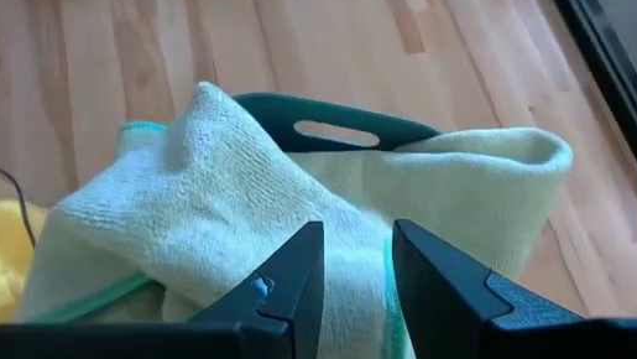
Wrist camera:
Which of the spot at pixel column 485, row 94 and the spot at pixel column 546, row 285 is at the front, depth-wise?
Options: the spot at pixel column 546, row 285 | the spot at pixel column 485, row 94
the spot at pixel column 546, row 285
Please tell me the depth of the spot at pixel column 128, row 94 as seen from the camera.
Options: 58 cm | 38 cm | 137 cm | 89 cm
38 cm
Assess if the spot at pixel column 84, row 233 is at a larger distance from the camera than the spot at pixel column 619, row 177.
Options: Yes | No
No
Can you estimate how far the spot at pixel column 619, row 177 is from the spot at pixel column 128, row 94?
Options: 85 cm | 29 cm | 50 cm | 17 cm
50 cm
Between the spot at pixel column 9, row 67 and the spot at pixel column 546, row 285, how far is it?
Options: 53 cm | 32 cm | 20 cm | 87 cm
53 cm
